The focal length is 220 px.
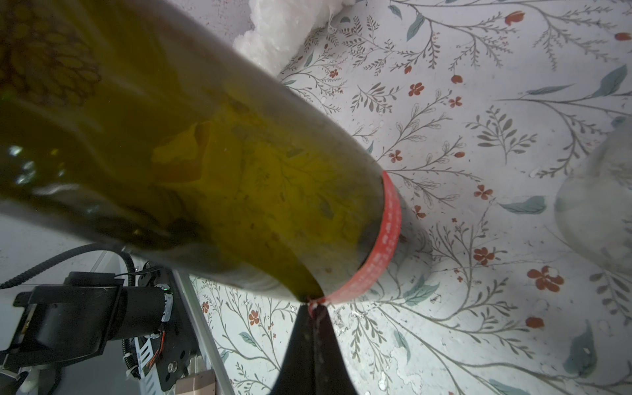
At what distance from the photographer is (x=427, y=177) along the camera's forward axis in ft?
0.72

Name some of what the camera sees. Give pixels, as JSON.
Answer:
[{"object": "red label", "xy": [387, 229]}, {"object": "bottle", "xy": [239, 163]}]

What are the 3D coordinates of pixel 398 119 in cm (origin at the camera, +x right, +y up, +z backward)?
(9.9, 7.9, -25.5)

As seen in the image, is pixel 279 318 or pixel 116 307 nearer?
pixel 279 318

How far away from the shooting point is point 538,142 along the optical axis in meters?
0.18

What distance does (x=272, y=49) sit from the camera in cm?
33.3

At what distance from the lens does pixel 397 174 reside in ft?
0.77

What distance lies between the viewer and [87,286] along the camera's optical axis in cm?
24.8

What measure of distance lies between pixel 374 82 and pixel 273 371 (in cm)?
34.1

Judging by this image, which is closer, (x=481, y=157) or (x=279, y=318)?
(x=481, y=157)

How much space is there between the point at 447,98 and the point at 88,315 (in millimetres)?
451

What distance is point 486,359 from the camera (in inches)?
6.25

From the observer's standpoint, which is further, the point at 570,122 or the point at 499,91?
the point at 499,91

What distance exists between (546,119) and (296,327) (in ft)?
0.82

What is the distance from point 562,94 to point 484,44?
88 millimetres

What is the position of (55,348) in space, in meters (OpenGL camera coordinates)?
(-0.265, -0.150, -0.228)

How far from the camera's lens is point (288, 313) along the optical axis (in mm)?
248

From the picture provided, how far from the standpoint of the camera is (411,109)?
0.25m
